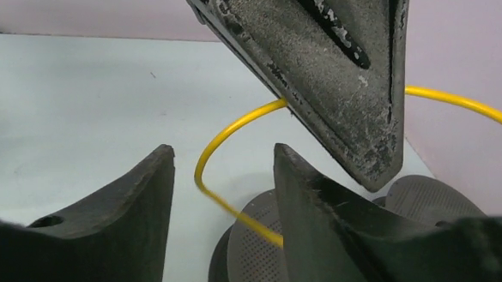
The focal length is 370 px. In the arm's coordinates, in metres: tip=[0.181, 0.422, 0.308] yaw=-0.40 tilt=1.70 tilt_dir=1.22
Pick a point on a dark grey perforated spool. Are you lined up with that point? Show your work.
Dark grey perforated spool: at (255, 258)
Spot straight below the gripper: (223, 151)
Offset right in the picture: about 0.106 m
Offset up in the picture: about 0.071 m (as if seen from straight overhead; perspective puts the point's pixel below the landing spot)
Picture right, in the arm's axes = (cos(yaw), sin(yaw)) = (cos(-0.40), sin(-0.40)) = (0.921, -0.389)
Picture up, in the arm's axes = (-sin(yaw), cos(yaw)) = (0.389, 0.921)
Move = offset right * picture right + offset up * picture up = 0.106 * (0.921, -0.389) + 0.071 * (0.389, 0.921) = (0.125, 0.024) m
New position = tip + move = (0.181, 0.422) + (0.125, 0.024) = (0.306, 0.446) m
Distance to move = sqrt(0.125^2 + 0.024^2) = 0.127 m
Lined up (within 0.02 m)? 0.127 >= 0.02, so no
